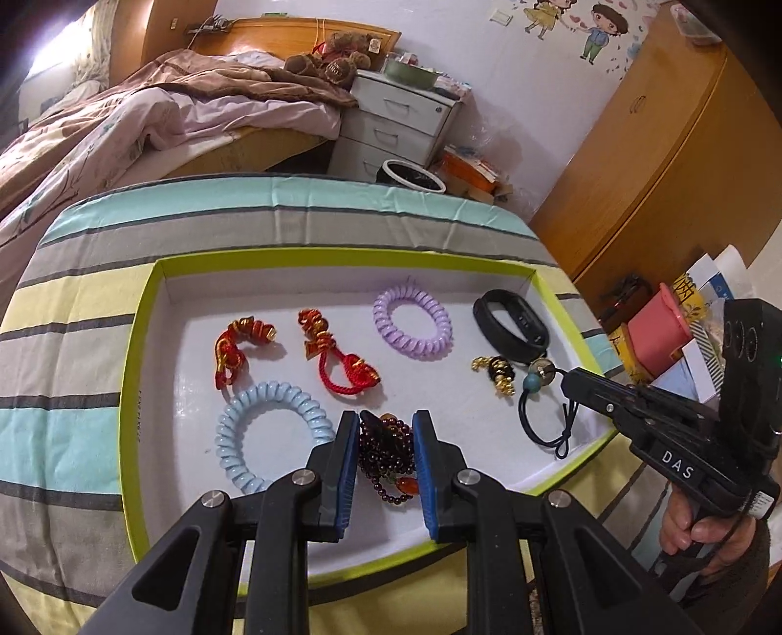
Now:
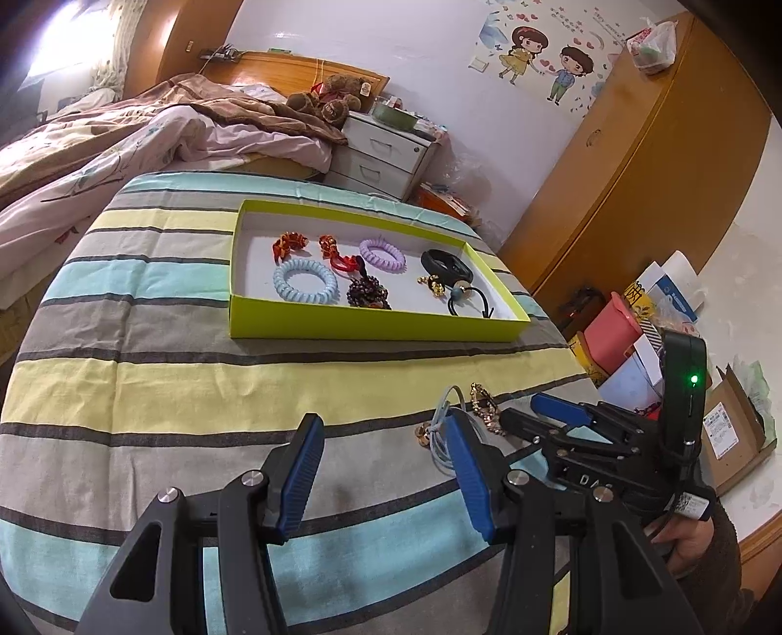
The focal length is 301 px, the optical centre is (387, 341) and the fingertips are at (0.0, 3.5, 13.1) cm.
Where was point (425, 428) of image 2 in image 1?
out of view
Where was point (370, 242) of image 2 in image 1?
[391, 294]
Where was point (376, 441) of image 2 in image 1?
out of view
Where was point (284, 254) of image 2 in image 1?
[235, 367]
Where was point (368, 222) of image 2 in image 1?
[387, 260]
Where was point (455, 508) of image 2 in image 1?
out of view
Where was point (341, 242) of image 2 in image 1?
[342, 302]
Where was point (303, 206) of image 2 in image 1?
[268, 248]
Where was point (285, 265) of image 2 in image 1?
[237, 403]
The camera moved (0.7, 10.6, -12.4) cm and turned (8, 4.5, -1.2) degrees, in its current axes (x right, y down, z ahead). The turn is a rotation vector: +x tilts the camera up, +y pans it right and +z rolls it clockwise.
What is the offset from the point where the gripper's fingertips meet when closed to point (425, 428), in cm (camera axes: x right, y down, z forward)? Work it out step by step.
In image 1: out of view, so can't triangulate
Depth by eye ≈ 19.0 cm
Right of the camera ≈ 2.5 cm
Down from the camera ≈ 5.7 cm
From the fingertips = (right, down, depth) - fingertips = (2.5, 5.7, 19.0) - (0.0, 3.5, 13.1) = (2.5, 2.2, 5.9) cm
Between the fingers? no
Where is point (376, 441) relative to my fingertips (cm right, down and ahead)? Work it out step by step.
In image 1: out of view, so can't triangulate
Depth by eye ≈ 17.0 cm
Right of the camera ≈ -0.7 cm
Down from the camera ≈ 5.9 cm
From the fingertips = (right, down, depth) - fingertips = (-0.7, 5.9, 17.0) - (0.0, 3.5, 13.1) = (-0.7, 2.4, 3.9) cm
Between the fingers? no
